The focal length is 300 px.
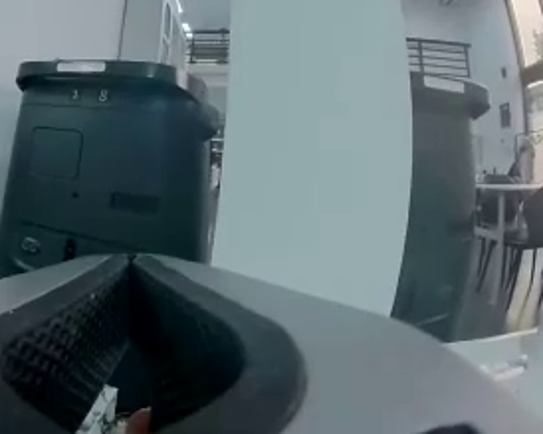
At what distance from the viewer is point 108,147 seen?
610 millimetres

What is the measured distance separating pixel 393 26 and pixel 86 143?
647 mm

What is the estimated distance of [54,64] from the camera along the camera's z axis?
0.50m

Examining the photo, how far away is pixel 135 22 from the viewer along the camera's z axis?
4.827 ft

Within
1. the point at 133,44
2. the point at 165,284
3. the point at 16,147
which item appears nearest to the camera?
the point at 165,284

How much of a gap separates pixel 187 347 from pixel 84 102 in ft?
2.30

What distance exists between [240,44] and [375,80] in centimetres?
15.8

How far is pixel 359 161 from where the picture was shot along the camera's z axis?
13.69 inches

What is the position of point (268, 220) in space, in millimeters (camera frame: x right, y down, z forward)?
(-3, 4, 347)

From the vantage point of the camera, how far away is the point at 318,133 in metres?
0.34

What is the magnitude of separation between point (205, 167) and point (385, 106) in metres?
0.54

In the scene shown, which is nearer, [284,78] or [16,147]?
[284,78]

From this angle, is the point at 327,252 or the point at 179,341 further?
the point at 327,252

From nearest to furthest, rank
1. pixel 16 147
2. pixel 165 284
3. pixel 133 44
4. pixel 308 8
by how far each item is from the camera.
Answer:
pixel 165 284 → pixel 308 8 → pixel 16 147 → pixel 133 44

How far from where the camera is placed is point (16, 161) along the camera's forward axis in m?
0.58

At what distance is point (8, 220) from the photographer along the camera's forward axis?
1.994ft

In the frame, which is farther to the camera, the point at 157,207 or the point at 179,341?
the point at 157,207

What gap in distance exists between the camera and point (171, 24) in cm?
175.5

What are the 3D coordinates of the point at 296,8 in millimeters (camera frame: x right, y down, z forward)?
(47, -230, 309)

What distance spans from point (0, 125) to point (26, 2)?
47.8 cm

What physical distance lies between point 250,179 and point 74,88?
0.56 m

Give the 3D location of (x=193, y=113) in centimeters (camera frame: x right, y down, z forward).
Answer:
(-18.1, -24.8, 69.9)

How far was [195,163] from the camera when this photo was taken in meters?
0.74
